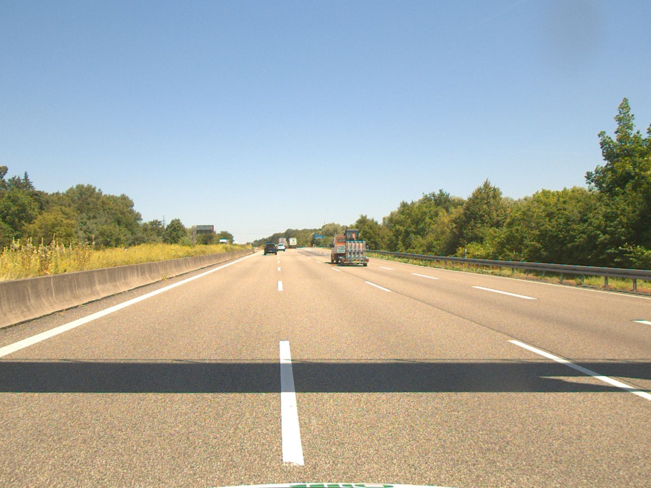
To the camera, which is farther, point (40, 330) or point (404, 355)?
point (40, 330)

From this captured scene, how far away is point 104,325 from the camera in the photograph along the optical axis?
12.3m

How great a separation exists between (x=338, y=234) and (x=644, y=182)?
93.1 feet

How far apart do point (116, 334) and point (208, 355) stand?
278 centimetres

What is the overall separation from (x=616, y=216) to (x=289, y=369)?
85.4ft

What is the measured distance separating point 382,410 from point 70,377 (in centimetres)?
374

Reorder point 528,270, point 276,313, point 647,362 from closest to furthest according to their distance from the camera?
point 647,362
point 276,313
point 528,270

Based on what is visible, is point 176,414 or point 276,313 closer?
point 176,414

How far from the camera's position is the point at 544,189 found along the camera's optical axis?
46.4 metres

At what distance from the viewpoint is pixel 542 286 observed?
25.8 m

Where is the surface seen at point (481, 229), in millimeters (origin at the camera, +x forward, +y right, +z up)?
(55842, 13131, 1124)

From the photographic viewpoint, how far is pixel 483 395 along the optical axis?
6814mm

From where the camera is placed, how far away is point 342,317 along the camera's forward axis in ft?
46.9

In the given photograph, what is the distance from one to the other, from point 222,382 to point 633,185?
30.0 metres

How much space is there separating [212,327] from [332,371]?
468 centimetres

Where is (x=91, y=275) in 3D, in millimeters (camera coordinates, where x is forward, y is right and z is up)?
(17239, -6194, -786)

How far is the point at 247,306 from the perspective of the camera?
54.7ft

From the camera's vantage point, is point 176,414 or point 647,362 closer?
point 176,414

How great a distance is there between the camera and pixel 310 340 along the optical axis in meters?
10.7

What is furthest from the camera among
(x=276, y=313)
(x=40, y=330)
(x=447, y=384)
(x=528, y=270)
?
(x=528, y=270)

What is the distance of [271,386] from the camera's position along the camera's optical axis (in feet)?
23.6

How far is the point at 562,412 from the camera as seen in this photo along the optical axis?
6.24 meters

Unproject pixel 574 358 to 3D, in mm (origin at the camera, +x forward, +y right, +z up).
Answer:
(9316, 3489, -1527)
